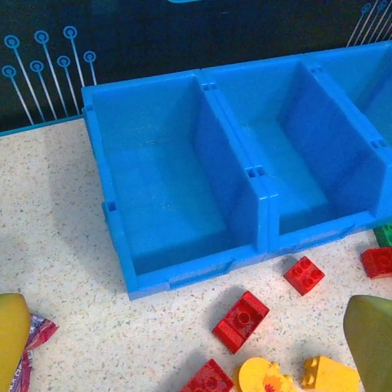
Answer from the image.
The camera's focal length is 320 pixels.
**Question:** How far from the camera would you say the red brick seen at (241, 321) is?
A: 10.1 centimeters
B: 34.6 centimeters
C: 18.7 centimeters
**Answer:** B

**Question:** Taking depth into account, what's the distance between the spot at pixel (199, 376) and the red brick seen at (241, 321)?
A: 7.2 centimeters
B: 10.5 centimeters
**Answer:** A

**Question:** Tell me whether the spot at pixel (65, 324) is closer to the camera than the spot at pixel (303, 169).
A: Yes
B: No
**Answer:** A

**Question:** need distance the spot at pixel (222, 158) to the spot at pixel (111, 373)
A: 54.5 centimeters
B: 239.9 centimeters
C: 26.0 centimeters
D: 114.4 centimeters
**Answer:** C

**Question:** Does the spot at pixel (111, 373) lie beyond 20 centimeters of the camera?
A: No
B: Yes
**Answer:** B

**Question:** please estimate depth for the spot at pixel (88, 128)
A: 35.0 centimeters
B: 22.0 centimeters
**Answer:** A

